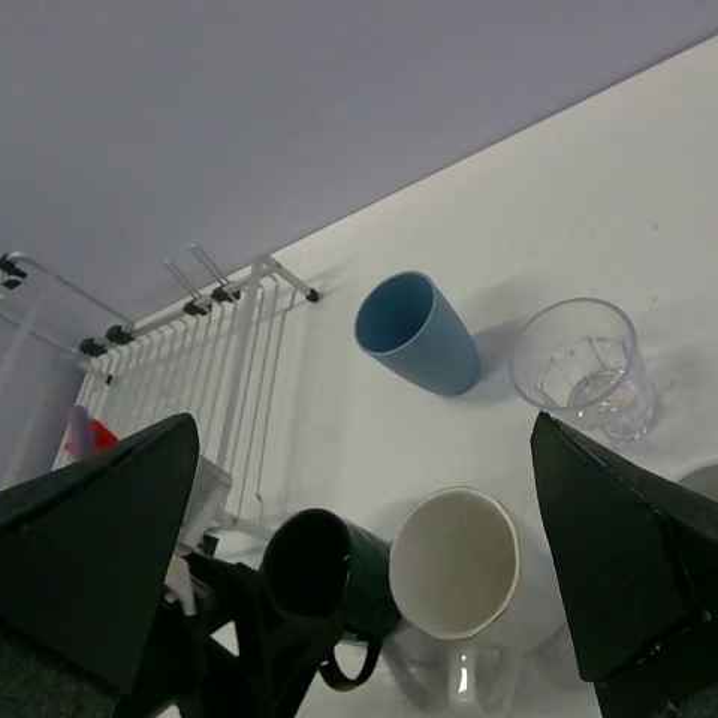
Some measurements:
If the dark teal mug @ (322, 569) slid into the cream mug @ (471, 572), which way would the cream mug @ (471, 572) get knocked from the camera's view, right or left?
Right.

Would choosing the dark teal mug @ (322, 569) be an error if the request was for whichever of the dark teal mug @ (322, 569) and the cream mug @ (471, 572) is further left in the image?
No.

